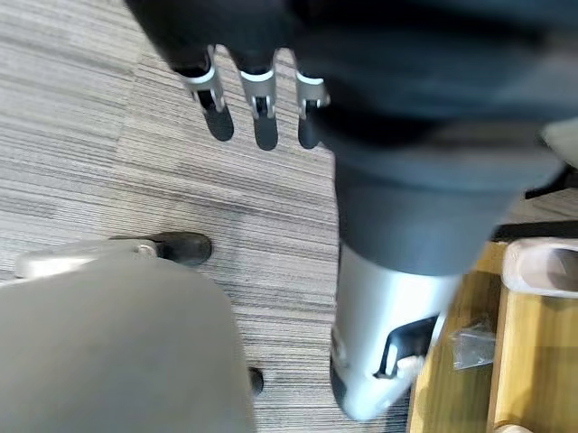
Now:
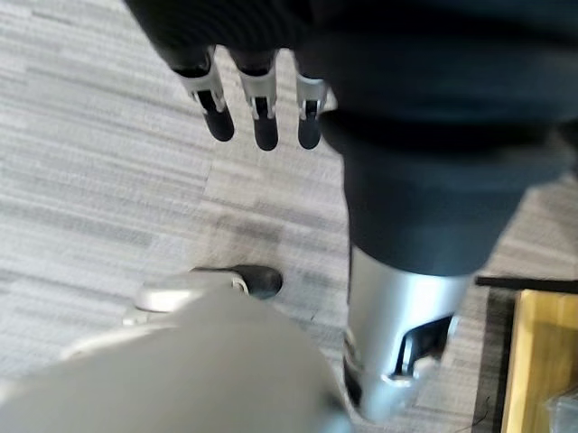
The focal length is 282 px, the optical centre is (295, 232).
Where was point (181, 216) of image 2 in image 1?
[91, 180]
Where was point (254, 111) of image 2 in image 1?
on the gripper
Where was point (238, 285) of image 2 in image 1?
[145, 249]
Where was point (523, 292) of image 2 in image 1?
hidden
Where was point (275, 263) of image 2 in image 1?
[205, 228]
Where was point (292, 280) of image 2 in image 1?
[222, 247]
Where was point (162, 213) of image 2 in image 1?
[68, 178]
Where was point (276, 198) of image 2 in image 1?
[202, 159]
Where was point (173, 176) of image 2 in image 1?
[78, 135]
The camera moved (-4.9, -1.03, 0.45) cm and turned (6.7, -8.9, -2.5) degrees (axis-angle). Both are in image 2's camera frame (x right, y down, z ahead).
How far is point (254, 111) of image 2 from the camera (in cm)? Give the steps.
In image 1: it moves with the camera, so can't triangulate
Depth by eye ≈ 17.2 cm
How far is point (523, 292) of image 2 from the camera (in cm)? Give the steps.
In image 1: hidden, so can't triangulate
Depth by eye ≈ 55.8 cm
